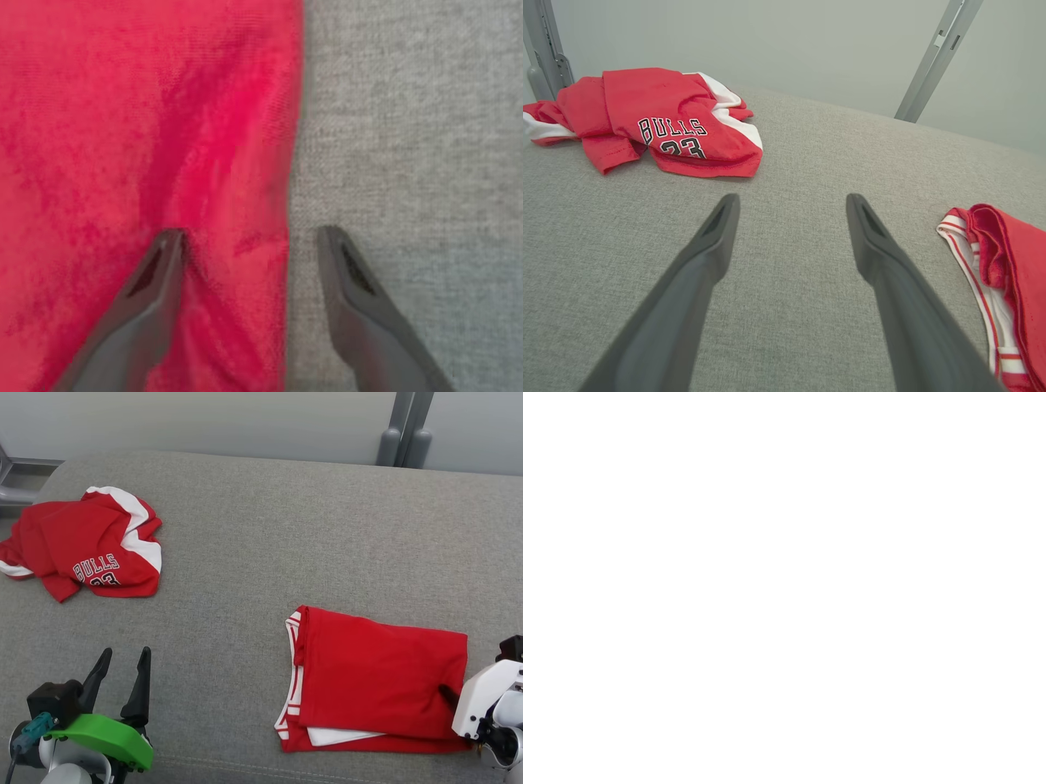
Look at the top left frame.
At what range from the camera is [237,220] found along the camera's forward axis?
0.09 meters

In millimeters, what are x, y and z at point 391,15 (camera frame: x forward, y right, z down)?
(91, 27, -39)

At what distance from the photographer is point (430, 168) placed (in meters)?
0.09

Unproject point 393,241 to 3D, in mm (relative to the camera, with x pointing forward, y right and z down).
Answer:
(91, 28, 10)

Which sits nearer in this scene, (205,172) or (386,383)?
(386,383)

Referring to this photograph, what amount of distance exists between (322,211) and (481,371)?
1.83 inches

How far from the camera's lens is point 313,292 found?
0.10 m

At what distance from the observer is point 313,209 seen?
95mm

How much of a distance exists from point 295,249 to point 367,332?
27 mm

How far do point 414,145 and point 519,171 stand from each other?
0.02 m

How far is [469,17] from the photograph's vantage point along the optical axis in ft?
0.29

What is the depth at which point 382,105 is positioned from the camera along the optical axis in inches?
3.63

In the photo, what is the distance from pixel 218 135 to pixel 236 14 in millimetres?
26

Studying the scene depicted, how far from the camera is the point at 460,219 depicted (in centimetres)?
8.8

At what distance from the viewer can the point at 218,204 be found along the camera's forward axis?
0.309 feet

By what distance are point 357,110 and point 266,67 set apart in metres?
0.02

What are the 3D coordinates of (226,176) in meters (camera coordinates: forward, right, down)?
(0.094, -0.008, -0.004)

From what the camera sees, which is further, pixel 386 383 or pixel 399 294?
pixel 399 294

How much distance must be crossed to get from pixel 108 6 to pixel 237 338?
8.3cm

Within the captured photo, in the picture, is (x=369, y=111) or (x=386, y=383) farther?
(x=369, y=111)

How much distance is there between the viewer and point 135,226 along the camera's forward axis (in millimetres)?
98
